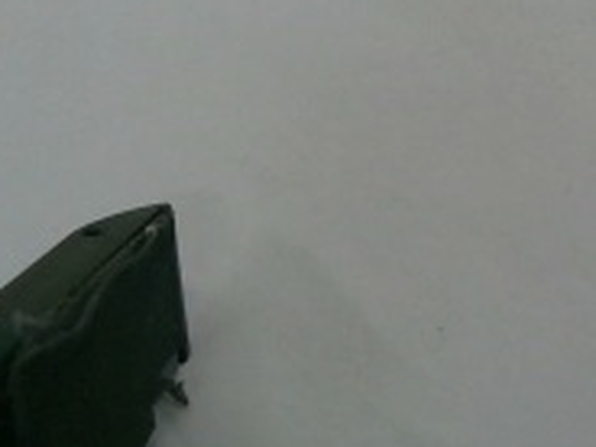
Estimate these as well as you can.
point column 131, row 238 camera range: 8.0 cm
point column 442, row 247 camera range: 10.4 cm
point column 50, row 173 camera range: 12.1 cm
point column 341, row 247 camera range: 10.7 cm
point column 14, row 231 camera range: 11.7 cm
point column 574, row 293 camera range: 9.8 cm
